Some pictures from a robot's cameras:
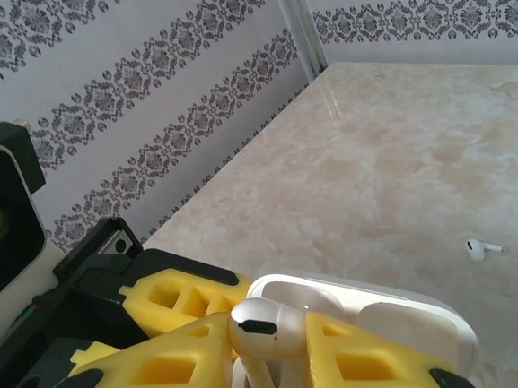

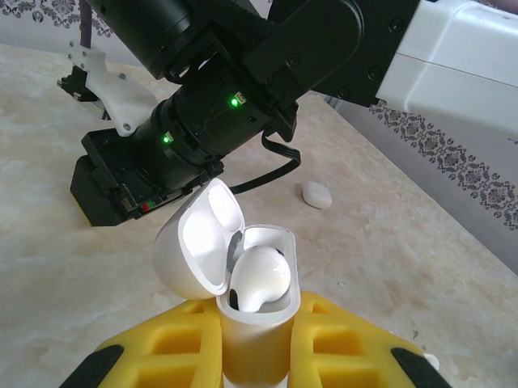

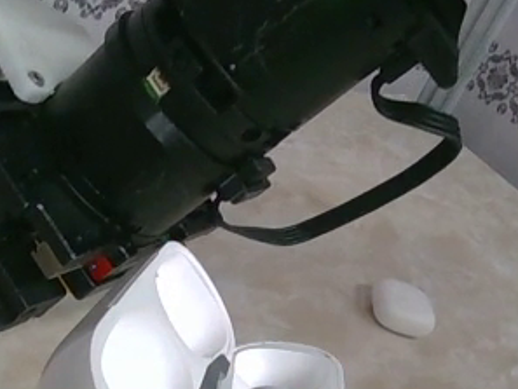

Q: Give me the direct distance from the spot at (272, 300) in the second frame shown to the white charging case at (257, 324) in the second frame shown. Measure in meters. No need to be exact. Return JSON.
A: {"result_m": 0.01}
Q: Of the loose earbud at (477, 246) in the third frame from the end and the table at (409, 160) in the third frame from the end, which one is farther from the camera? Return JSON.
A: {"result": "table"}
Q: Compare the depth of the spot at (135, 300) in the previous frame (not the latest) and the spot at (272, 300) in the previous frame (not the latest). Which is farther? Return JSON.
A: {"result": "spot at (135, 300) in the previous frame (not the latest)"}
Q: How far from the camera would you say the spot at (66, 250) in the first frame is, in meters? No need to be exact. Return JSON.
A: {"result_m": 0.60}
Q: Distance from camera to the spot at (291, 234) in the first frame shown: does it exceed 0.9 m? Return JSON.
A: {"result": false}
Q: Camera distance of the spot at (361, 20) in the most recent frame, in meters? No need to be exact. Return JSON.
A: {"result_m": 0.18}
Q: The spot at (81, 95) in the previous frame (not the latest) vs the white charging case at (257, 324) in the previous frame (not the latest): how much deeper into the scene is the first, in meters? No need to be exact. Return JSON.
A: {"result_m": 0.17}
